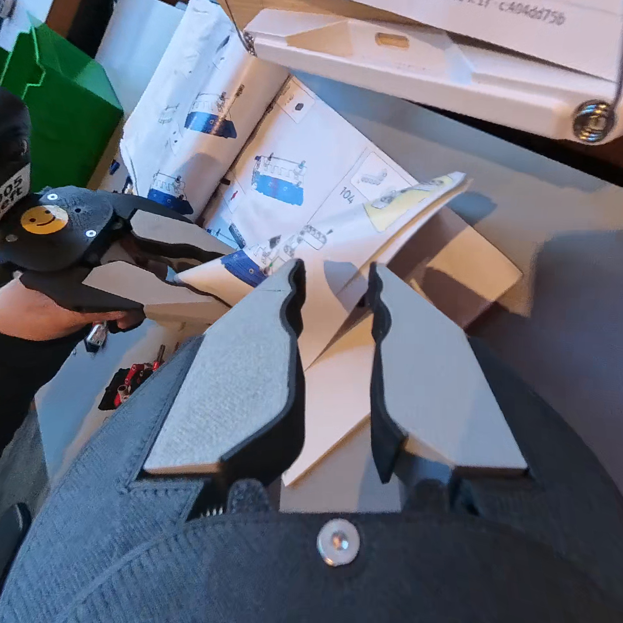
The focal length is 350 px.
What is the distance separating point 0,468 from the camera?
280.1 centimetres

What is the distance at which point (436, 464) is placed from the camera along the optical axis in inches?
2.52

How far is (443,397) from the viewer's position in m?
0.076

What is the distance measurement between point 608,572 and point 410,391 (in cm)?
4.0

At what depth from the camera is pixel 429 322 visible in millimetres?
98

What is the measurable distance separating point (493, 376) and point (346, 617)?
5.7 centimetres

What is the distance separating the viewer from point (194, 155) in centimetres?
30.2

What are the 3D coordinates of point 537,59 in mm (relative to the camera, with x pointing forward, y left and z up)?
(101, -70, 78)

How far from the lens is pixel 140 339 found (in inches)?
15.54

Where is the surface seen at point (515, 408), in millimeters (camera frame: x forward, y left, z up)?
(73, -43, -21)

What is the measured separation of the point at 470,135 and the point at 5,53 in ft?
2.766

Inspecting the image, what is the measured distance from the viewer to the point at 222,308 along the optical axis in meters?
0.246

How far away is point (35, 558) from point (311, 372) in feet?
0.609

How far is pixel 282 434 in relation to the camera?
7.2cm

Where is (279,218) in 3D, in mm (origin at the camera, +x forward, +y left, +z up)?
(274, 24, 73)

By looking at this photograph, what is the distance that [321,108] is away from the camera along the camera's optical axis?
0.261 meters

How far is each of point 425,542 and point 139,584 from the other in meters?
0.038

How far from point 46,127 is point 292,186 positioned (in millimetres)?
429
